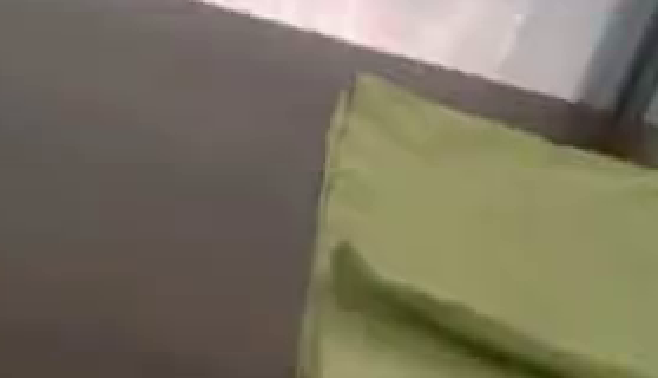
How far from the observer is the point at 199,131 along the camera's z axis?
44.9 cm

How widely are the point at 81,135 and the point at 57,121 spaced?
1.9 cm

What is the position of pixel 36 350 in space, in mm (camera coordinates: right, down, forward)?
(-108, 60, 281)

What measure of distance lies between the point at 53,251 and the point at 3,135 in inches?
4.17

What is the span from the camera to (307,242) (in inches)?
14.74

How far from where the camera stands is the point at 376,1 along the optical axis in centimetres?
74.3

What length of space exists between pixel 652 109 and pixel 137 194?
1.889 feet

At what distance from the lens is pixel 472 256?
0.388 metres

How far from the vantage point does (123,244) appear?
13.66 inches

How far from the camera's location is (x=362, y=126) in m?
0.476

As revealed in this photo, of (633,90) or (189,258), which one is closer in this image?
(189,258)

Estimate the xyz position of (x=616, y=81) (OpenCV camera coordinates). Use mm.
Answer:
(281, -104, 774)

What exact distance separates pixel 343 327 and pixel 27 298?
128mm

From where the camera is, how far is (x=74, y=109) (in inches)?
17.49

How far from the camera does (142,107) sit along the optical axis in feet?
1.515

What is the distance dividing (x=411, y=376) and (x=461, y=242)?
0.357ft

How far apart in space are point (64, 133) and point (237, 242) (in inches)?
4.95

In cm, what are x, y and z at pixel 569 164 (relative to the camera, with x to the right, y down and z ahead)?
(15.0, -1.5, 48.9)

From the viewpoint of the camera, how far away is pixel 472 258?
38.6cm
